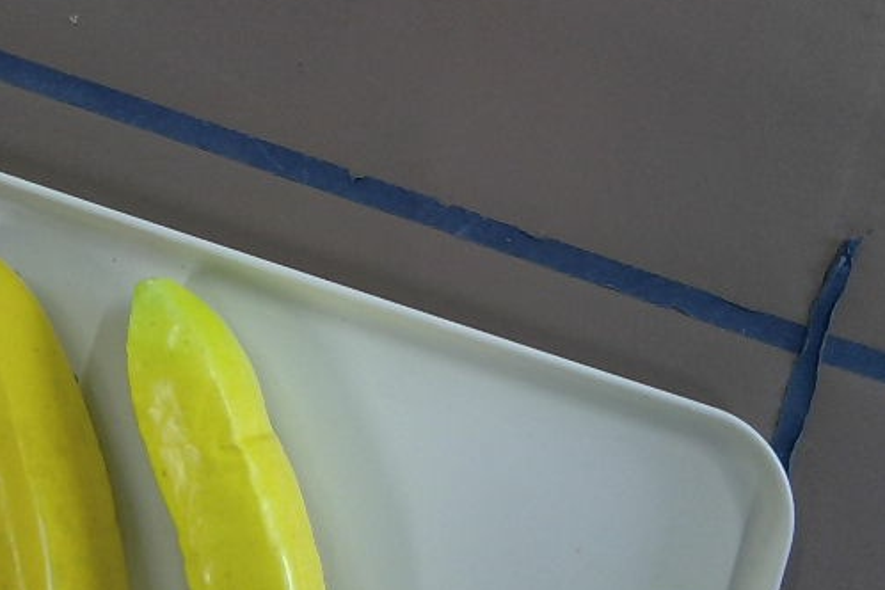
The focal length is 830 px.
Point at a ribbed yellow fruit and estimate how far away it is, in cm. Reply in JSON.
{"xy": [224, 473], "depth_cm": 24.0}
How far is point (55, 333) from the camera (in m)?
0.27
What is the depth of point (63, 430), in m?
0.25
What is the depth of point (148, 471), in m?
0.27
